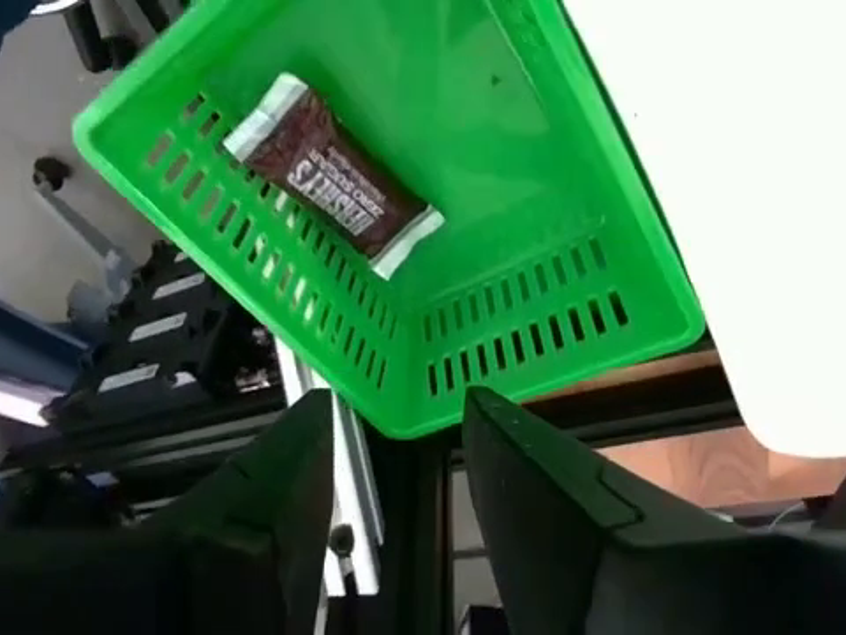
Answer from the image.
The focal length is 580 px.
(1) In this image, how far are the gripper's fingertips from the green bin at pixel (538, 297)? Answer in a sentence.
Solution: The straight-line distance between the gripper tips and the green bin at pixel (538, 297) is 4.5 in.
